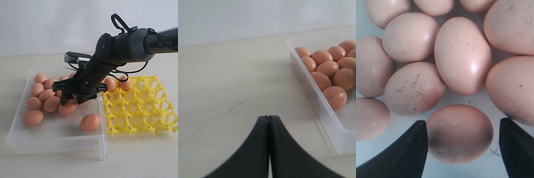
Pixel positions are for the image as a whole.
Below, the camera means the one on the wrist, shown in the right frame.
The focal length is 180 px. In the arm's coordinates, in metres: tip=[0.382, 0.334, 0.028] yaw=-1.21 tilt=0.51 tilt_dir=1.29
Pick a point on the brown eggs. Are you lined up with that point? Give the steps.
Brown eggs: pixel (459, 135)
Spot straight below the gripper: (463, 132)
Offset right in the image ≈ 0.001 m
Offset up in the image ≈ 0.002 m
Image right, in the arm's axes = (cos(yaw), sin(yaw)) = (cos(-1.21), sin(-1.21)) = (0.353, -0.936)
Image up, in the arm's axes = (-sin(yaw), cos(yaw)) = (0.936, 0.353)
Move = offset right * image right + offset up * image up = 0.001 * (0.353, -0.936) + 0.002 * (0.936, 0.353) = (0.002, 0.000) m
New position = tip + move = (0.382, 0.334) + (0.002, 0.000) = (0.384, 0.334) m
Length of the move = sqrt(0.002^2 + 0.000^2) = 0.002 m
Lined up (within 0.02 m)? 0.002 < 0.02, so yes
